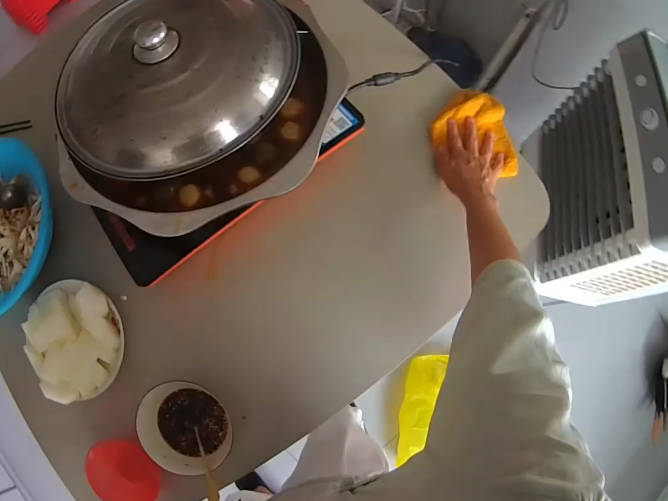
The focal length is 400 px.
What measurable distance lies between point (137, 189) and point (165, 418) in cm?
31.3

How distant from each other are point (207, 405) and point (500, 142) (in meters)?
0.611

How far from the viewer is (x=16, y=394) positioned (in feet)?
1.579

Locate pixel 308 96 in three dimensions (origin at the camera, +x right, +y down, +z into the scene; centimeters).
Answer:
(-3.0, -19.7, 48.8)

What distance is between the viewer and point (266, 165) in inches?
18.75

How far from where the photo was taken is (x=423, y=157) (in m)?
0.617

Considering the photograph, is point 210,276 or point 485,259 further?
point 210,276

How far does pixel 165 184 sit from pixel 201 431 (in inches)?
12.99

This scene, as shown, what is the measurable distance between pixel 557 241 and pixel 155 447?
909mm

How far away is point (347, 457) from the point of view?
616 millimetres

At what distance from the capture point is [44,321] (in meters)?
0.451

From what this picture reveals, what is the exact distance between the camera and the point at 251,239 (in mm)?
577

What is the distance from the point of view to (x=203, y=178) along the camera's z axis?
457mm

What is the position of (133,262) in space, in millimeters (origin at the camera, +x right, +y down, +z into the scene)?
(-261, 17, 477)

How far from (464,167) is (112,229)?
0.503m

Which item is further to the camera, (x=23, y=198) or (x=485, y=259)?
(x=23, y=198)

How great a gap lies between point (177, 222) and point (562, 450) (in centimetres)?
39.1

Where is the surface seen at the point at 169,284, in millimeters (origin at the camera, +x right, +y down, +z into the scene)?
(-241, 52, 554)

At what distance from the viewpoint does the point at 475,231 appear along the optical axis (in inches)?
19.40

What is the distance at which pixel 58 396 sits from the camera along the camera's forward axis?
439mm
